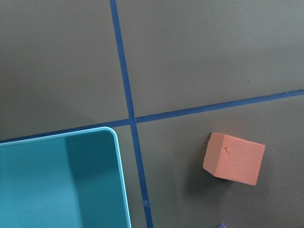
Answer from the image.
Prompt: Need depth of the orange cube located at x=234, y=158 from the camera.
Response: Around 31.2 cm.

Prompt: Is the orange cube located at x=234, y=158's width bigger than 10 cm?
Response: No.

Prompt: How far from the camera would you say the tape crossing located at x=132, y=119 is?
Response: Around 35.8 cm.

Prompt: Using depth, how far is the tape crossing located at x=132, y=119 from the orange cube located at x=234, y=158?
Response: Around 16.4 cm.

